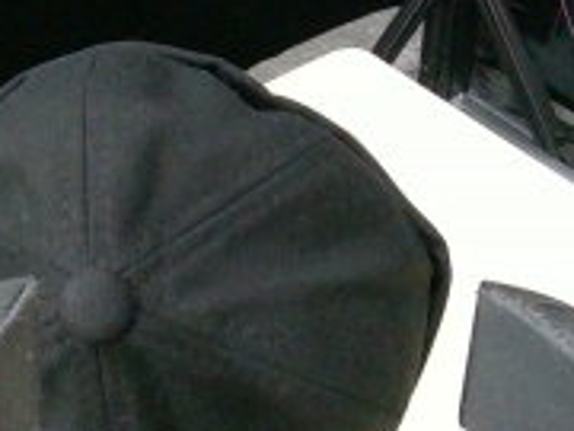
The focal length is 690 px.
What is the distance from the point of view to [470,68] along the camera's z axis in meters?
1.60

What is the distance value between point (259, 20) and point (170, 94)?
123.5 centimetres

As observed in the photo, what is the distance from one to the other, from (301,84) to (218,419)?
1.542 feet

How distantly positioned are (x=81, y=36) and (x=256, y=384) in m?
1.09

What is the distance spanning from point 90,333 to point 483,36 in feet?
5.02

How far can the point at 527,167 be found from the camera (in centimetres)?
51.3

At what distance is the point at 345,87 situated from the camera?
595 millimetres

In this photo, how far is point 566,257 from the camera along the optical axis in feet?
1.49

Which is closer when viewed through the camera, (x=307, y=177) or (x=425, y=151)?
(x=307, y=177)

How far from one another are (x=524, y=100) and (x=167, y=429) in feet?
4.79

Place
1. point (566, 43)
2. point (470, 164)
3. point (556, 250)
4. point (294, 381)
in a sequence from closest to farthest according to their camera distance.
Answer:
point (294, 381) < point (556, 250) < point (470, 164) < point (566, 43)

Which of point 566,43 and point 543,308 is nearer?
point 543,308

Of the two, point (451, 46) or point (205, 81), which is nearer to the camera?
point (205, 81)

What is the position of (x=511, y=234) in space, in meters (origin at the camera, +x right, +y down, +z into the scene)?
(0.142, 0.014, 0.472)

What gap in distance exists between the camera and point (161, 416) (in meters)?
0.15

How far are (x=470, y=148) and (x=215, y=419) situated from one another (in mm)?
411

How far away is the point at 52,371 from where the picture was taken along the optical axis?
0.486 feet

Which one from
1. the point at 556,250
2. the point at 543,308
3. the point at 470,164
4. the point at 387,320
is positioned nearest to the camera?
the point at 543,308

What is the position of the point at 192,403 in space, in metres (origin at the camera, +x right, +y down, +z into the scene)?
(-0.022, 0.044, 0.158)

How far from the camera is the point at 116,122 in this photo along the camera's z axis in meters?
0.17

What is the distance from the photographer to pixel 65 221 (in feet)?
0.51

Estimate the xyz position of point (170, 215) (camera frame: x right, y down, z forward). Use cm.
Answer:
(-2.8, 0.0, 16.5)

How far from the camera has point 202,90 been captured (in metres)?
0.19
